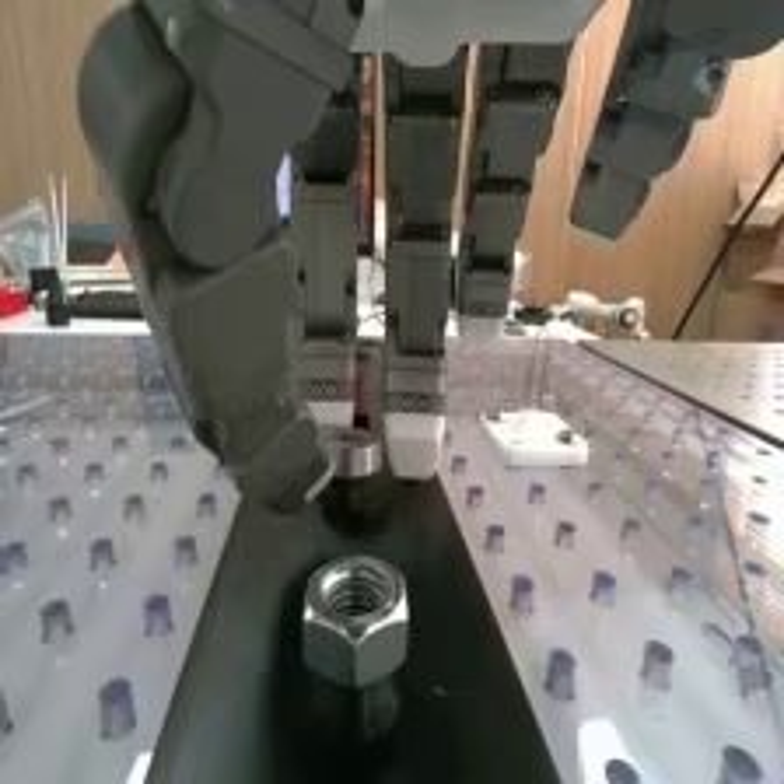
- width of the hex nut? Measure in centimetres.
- ~1.8 cm.
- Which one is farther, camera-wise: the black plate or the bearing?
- The bearing.
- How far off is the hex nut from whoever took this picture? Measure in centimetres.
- ~8.0 cm.
